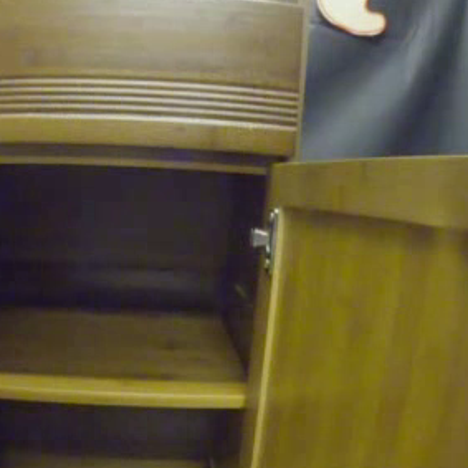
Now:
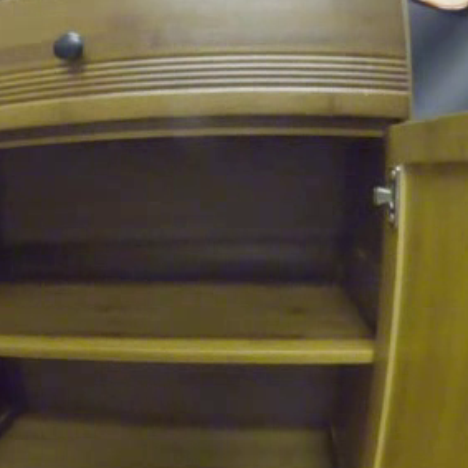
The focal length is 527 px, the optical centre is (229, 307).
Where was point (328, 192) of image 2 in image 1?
[216, 221]
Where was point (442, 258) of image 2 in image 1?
[315, 309]
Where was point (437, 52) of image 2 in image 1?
[340, 79]
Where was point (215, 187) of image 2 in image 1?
[96, 210]
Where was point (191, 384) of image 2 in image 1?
[65, 411]
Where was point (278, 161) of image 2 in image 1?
[162, 185]
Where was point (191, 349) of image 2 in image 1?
[55, 389]
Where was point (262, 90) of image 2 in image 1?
[140, 119]
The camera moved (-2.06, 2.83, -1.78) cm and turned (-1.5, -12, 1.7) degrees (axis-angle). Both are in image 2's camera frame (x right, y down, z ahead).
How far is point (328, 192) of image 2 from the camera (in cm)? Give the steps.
In image 1: (216, 221)
Lens distortion: too large to triangulate
Estimated depth: about 75.6 cm
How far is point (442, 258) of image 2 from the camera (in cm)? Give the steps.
In image 1: (315, 309)
Lens distortion: too large to triangulate
Estimated depth: about 33.9 cm
